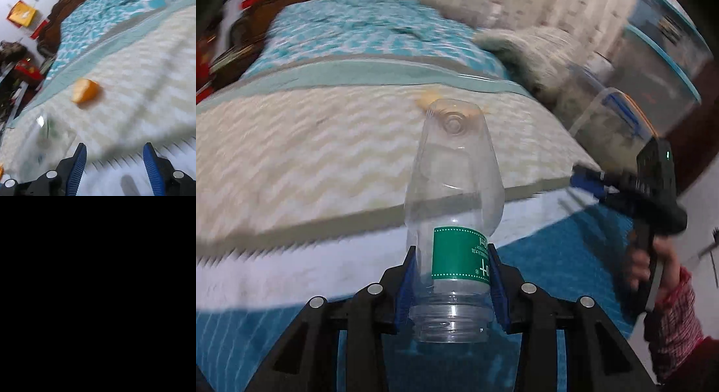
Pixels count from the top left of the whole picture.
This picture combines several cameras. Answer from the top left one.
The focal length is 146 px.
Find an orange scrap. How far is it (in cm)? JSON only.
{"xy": [85, 91], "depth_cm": 27.3}
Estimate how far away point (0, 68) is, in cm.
149.4
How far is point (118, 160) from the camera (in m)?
0.161
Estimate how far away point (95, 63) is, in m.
0.389
